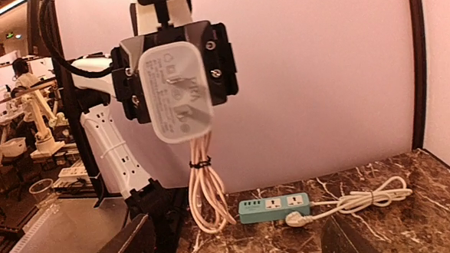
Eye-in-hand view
Q1. Do you know how far the fingertips are from the white charger block @ x=172, y=73?
A1. My estimate: 69 millimeters.

